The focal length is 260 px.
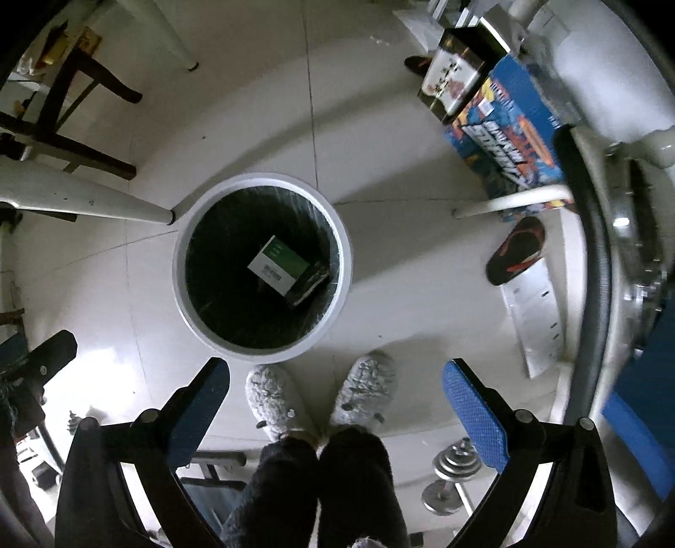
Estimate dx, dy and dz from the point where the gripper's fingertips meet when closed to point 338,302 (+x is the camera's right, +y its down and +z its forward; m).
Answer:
(0.001, -0.017, 0.190)

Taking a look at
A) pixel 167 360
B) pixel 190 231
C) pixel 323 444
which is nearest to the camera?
pixel 190 231

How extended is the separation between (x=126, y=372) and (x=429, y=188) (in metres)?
1.061

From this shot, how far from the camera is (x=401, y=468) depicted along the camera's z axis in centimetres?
61.2

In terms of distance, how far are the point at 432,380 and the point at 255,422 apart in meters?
0.480

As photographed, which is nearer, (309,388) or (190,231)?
(190,231)

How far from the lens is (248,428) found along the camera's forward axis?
615mm

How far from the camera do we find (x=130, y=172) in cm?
56.1

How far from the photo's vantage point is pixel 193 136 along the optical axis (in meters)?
0.570

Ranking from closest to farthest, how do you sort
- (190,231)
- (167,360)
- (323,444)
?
(190,231) → (323,444) → (167,360)

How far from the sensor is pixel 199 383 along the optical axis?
87mm

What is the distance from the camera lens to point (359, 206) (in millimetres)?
573

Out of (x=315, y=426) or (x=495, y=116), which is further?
(x=315, y=426)

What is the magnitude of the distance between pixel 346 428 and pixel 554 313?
0.644 metres

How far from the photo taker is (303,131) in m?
0.564

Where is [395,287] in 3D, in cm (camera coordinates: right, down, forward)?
(13.6, 0.3, 58.2)

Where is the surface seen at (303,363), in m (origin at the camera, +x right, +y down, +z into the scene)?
(-0.077, 0.183, 0.599)

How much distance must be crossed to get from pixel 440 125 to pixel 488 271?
40.1 centimetres

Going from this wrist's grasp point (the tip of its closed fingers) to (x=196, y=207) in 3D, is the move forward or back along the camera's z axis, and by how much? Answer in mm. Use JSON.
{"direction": "forward", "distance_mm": 185}

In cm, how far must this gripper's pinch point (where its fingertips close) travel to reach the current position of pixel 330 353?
48.2

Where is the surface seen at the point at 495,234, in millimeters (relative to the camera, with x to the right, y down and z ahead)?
(406, -132, 565)

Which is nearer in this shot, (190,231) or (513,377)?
(190,231)

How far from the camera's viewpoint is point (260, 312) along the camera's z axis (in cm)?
46.4

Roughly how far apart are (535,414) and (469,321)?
473 mm

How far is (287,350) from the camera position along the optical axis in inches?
12.75

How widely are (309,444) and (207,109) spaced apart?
92.9 cm

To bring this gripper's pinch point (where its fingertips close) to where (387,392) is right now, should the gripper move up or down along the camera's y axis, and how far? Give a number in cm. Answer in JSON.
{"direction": "down", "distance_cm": 20.0}
